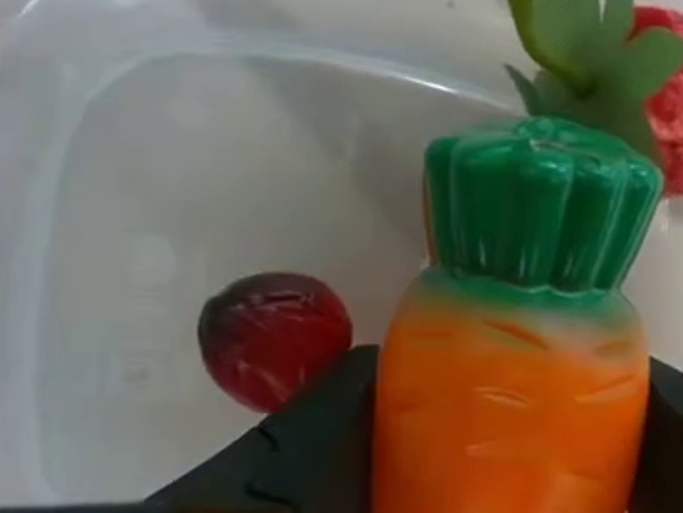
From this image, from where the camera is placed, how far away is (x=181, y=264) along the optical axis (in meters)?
0.13

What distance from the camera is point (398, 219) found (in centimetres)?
12.4

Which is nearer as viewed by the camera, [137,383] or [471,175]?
[471,175]

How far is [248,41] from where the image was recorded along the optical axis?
0.12m

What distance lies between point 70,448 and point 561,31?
11.9 cm

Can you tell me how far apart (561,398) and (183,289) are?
0.257 feet

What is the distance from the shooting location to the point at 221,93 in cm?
12.2

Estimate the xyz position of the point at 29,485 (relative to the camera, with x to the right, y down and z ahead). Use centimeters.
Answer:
(-6.0, 4.5, 13.3)

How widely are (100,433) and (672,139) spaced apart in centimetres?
12.1

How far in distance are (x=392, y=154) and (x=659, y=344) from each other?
2.79 inches

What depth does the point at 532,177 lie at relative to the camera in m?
0.08

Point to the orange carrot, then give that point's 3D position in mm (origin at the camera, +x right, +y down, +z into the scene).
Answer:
(511, 440), at (21, 23, 76)

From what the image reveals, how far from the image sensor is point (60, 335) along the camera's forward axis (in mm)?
129

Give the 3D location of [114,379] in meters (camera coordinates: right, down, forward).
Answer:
(-0.043, 0.024, 0.130)

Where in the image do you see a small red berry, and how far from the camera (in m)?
[275,339], 0.115 m

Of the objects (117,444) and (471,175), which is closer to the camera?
(471,175)

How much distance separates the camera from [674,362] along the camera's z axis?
12.8 centimetres

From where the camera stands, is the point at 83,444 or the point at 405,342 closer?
the point at 405,342

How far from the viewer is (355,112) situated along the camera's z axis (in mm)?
122
